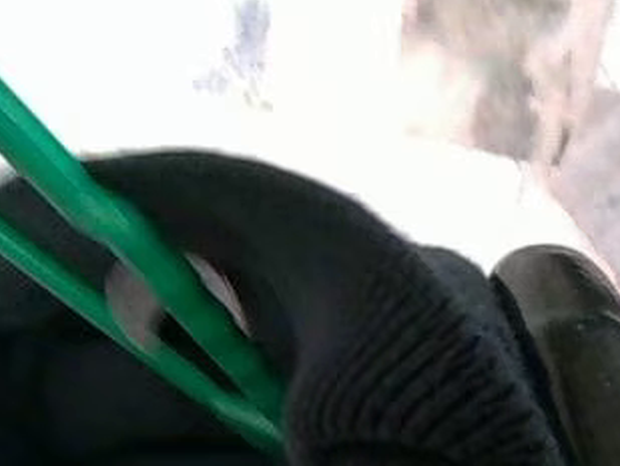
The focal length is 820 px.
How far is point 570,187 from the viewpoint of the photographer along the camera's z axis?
44.92 inches

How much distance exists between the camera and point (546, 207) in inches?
43.91

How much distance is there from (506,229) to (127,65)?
1.691ft

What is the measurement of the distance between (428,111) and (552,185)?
0.222 meters

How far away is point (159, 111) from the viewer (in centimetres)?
89.9

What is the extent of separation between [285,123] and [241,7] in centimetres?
13.9

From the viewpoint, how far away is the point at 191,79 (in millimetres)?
920

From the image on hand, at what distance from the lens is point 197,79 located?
0.923m

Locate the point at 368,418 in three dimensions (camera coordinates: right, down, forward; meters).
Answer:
(0.004, 0.014, 0.060)

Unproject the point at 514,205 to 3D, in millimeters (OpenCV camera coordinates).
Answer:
(278, -37, 1089)

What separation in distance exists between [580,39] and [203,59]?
0.592 metres

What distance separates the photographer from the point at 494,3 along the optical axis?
113.1cm

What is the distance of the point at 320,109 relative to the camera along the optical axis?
3.221 ft

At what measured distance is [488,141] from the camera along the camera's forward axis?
1087 millimetres

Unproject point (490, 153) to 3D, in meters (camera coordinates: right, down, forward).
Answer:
(0.243, -0.106, 1.086)

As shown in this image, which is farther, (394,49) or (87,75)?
(394,49)

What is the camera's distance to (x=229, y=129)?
0.929 m

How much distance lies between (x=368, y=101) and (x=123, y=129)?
0.299 metres

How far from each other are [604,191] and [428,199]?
1.048ft
